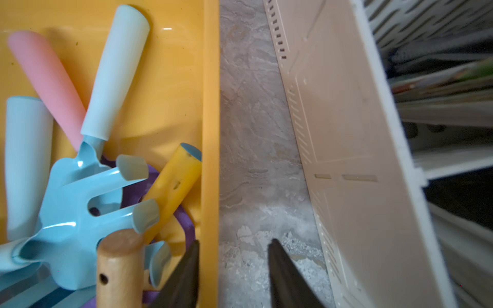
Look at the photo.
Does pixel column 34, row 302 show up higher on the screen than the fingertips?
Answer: No.
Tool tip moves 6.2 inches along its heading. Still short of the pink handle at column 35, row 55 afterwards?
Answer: no
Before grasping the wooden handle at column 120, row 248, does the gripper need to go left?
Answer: yes
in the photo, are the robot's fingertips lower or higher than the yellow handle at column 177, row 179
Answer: The robot's fingertips are lower in the photo.
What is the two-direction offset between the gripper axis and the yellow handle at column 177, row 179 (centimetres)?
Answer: Go 4.1 centimetres left and 2.0 centimetres up.
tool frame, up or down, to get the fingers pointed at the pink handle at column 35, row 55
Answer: Shift up.
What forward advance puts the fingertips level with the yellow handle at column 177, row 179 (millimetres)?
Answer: I'd say 34 millimetres.
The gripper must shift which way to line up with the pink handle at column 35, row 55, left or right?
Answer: The answer is left.
